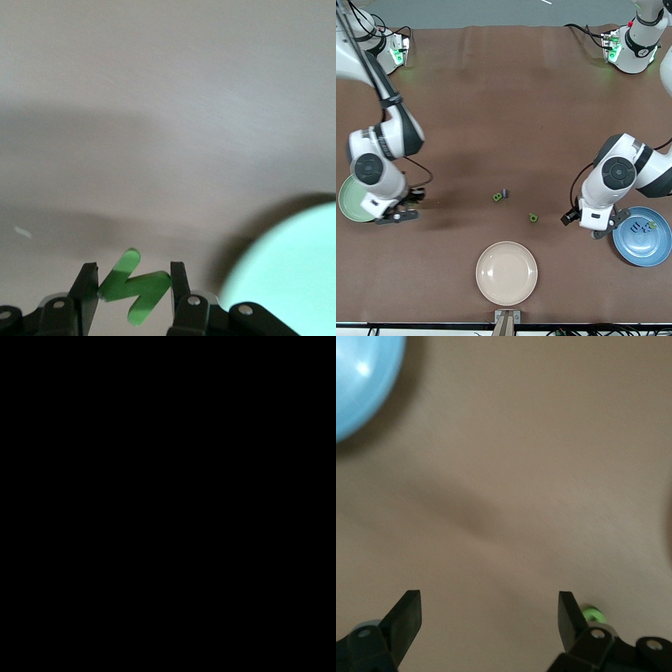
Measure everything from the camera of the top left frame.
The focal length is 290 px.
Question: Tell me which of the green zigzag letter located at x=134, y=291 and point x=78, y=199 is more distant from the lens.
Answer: point x=78, y=199

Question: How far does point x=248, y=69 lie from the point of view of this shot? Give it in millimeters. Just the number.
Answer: 215

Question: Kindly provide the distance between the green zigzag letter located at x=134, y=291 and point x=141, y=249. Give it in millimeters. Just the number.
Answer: 86

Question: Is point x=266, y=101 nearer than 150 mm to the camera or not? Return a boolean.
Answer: false

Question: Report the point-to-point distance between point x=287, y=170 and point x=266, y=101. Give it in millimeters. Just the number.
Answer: 56

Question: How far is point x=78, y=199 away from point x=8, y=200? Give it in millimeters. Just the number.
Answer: 52

